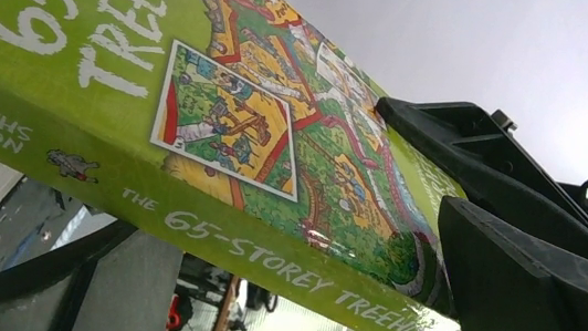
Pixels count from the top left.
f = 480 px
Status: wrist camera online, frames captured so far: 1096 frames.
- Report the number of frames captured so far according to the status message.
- 1096 frames
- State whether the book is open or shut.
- The book is shut.
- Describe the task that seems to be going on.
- A gripper seems to be grasping or handling a green illustrated book.
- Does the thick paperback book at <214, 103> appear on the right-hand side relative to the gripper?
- No.
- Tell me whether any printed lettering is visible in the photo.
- Yes, there is.
